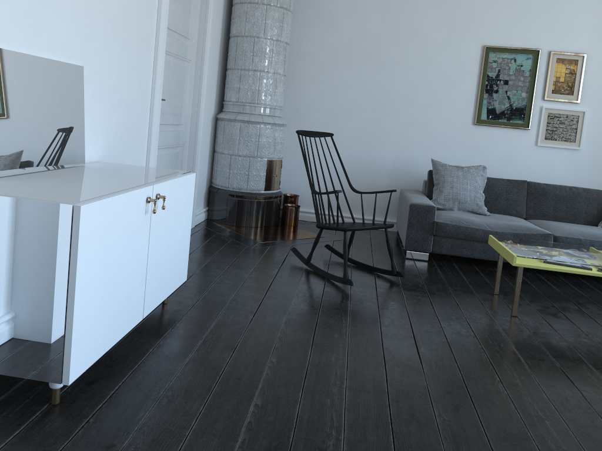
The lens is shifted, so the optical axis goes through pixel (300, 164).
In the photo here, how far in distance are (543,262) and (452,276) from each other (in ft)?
2.91

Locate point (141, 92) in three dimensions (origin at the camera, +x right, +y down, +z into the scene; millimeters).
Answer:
(-1039, -467, 3383)

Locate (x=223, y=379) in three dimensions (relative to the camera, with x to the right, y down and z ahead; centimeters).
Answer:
(-32, 88, 211)

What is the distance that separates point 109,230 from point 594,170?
5005 millimetres

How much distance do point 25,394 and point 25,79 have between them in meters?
1.24

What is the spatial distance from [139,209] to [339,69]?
3.70 m

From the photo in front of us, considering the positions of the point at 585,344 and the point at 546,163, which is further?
the point at 546,163

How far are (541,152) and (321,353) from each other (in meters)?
3.86

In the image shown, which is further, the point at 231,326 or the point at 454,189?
the point at 454,189

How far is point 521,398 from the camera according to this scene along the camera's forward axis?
86.7 inches

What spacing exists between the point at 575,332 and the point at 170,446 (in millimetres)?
2478

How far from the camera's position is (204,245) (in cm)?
418

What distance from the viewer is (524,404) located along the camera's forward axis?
215cm

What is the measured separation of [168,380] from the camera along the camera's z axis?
2.06 m

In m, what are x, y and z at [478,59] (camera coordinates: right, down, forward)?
(1.82, -1.07, 5.31)

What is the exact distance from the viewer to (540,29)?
5230 mm

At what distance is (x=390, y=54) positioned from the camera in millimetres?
5406

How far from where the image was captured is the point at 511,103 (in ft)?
17.4

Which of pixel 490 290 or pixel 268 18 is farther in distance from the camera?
pixel 268 18

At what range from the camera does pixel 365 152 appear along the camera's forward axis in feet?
18.1

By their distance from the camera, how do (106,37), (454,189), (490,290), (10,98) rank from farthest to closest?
(454,189)
(490,290)
(106,37)
(10,98)

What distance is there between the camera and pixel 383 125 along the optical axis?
547 centimetres

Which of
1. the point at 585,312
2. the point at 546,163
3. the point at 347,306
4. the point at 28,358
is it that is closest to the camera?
the point at 28,358
